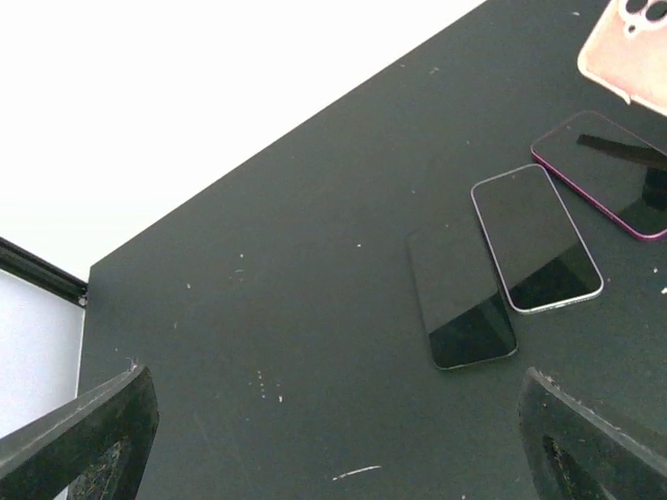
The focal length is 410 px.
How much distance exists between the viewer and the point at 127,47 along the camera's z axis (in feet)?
1.599

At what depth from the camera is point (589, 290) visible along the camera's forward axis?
0.318 metres

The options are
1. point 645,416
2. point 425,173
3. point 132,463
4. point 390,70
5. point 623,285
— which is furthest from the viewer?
point 390,70

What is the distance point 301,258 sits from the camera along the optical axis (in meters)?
0.478

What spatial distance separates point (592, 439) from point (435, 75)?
0.564 meters

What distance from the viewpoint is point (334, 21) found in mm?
548

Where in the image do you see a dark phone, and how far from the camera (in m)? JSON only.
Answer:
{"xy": [461, 302], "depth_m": 0.361}

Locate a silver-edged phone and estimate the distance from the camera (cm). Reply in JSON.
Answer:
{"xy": [536, 238], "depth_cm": 35.9}

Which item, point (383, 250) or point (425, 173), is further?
point (425, 173)

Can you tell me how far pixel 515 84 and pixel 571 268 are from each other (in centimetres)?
25.7

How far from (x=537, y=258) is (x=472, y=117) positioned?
0.212m

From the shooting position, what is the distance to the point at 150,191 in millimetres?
627

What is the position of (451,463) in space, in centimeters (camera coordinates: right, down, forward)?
(8.7, 15.6, 30.1)

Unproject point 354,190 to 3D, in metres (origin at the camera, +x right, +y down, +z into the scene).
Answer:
(0.025, -0.076, 0.501)

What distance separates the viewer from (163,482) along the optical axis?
0.399 m

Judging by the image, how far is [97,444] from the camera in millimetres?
74

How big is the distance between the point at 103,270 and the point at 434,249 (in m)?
0.534

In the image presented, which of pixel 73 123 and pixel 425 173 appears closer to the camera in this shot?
pixel 425 173

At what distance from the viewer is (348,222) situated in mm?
477
